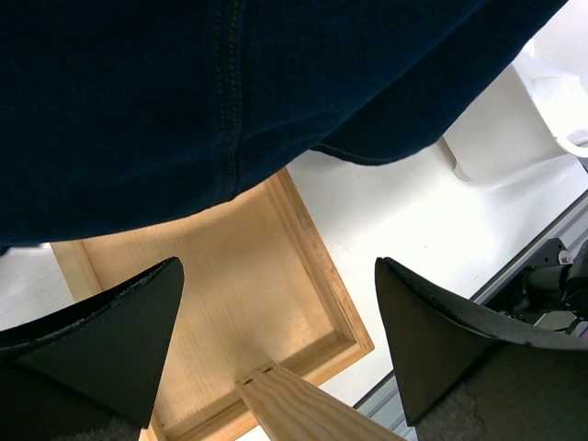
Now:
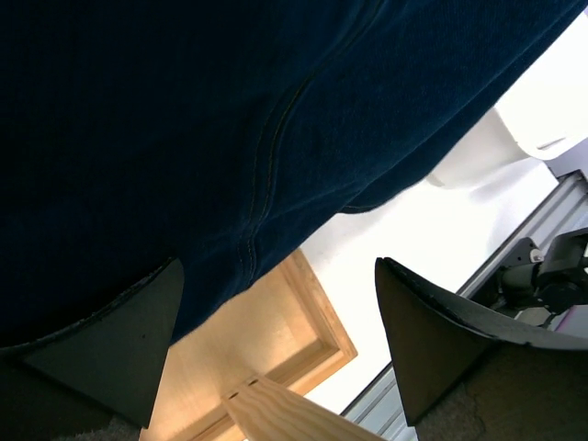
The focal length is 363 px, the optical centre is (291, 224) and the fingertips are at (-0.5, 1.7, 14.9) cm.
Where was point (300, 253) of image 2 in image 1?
[321, 242]
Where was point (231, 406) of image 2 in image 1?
[245, 392]
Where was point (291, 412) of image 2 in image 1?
[306, 403]
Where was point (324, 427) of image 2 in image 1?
[338, 419]
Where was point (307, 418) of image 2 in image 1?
[321, 409]
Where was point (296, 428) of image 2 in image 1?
[310, 419]
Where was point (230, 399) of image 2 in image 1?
[244, 385]
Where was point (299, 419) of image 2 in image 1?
[313, 410]
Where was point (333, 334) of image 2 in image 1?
[351, 327]
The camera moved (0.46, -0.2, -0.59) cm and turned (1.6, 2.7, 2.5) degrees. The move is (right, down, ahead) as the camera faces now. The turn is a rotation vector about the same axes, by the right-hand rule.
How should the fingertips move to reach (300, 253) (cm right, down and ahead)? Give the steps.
Same point in image 1: (321, 242)
Lens distortion: small
Without the rotation = (321, 242) rotated by (-1.6, -2.7, -2.5) degrees = (305, 251)
Disparity in x = 305 − 300 = 5 px, too small to triangulate
Estimated depth ≈ 40.2 cm
Right of the camera = (x − centre x) × depth / focal length = (300 − 291) × 40.2 / 363 = 1.0 cm
Down from the camera = (y − centre y) × depth / focal length = (253 − 224) × 40.2 / 363 = 3.2 cm
Offset = (right, down, depth) − fingertips = (1.0, 3.2, 40.2) − (-0.5, 1.7, 14.9) = (1.5, 1.5, 25.3) cm
Between the fingers? no
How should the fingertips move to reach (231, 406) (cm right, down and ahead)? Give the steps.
Same point in image 1: (245, 392)
Lens distortion: small
Without the rotation = (245, 392) rotated by (-1.6, -2.7, -2.5) degrees = (235, 408)
Disparity in x = 235 − 231 = 4 px, too small to triangulate
Estimated depth ≈ 33.4 cm
Right of the camera ≈ -5.7 cm
Down from the camera ≈ 16.9 cm
Offset = (right, down, depth) − fingertips = (-5.7, 16.9, 33.4) − (-0.5, 1.7, 14.9) = (-5.2, 15.2, 18.5) cm
Between the fingers? no
